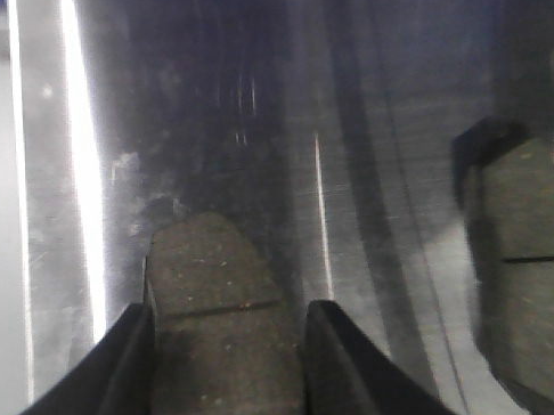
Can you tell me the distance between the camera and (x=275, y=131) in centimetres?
23.2

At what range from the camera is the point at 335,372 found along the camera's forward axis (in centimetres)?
9.4

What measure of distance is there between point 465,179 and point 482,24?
70mm

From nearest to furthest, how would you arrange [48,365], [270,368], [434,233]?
[270,368] → [48,365] → [434,233]

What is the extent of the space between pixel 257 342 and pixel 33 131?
16.2cm

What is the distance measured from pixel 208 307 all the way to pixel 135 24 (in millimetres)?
165

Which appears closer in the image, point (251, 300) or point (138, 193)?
point (251, 300)

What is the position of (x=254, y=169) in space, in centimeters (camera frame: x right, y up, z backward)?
(-0.9, 1.6, -22.8)

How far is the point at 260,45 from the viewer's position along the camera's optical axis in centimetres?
23.9

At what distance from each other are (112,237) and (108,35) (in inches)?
3.42

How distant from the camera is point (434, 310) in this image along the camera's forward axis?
22.4 cm

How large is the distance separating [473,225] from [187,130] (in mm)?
120

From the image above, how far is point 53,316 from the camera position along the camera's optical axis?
8.33 inches

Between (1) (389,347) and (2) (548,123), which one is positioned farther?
(2) (548,123)

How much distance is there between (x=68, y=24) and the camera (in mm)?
233

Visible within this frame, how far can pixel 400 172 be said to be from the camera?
233 millimetres

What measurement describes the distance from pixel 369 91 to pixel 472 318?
99 millimetres

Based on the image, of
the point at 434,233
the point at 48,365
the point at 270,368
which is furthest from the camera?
the point at 434,233

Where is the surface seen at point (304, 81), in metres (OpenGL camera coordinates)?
(0.012, 0.053, -0.237)

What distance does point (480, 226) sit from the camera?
22.9 centimetres

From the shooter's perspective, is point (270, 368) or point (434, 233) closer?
point (270, 368)

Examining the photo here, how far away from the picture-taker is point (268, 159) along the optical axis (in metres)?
0.230

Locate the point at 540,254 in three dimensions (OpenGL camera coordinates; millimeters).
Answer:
(100, -18, -225)
